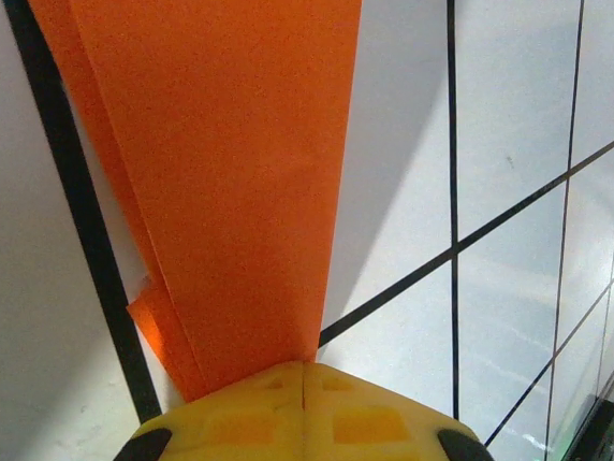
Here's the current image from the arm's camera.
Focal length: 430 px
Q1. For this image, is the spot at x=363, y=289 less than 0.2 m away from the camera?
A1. yes

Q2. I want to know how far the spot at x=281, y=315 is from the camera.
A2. about 8.5 cm

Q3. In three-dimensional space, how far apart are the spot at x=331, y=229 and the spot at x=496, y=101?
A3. about 8.4 cm

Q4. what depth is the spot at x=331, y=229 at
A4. about 9.1 cm

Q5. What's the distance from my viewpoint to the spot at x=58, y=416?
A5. about 6.2 cm

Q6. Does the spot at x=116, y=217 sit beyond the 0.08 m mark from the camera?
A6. no

